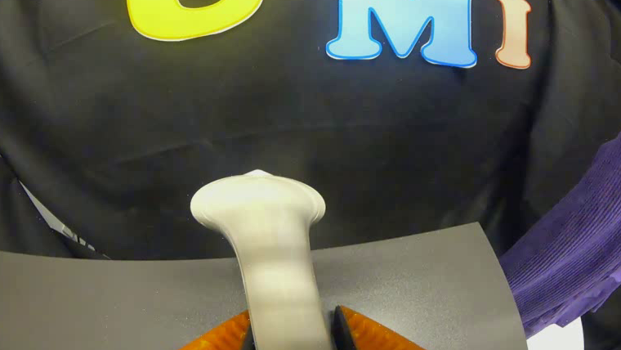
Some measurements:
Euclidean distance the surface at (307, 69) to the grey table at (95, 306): 566 millimeters
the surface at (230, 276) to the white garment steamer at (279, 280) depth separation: 45 millimeters
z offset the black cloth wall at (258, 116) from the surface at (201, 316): 433 millimeters
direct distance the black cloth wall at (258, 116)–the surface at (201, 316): 507 millimeters
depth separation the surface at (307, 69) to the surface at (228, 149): 89 millimeters
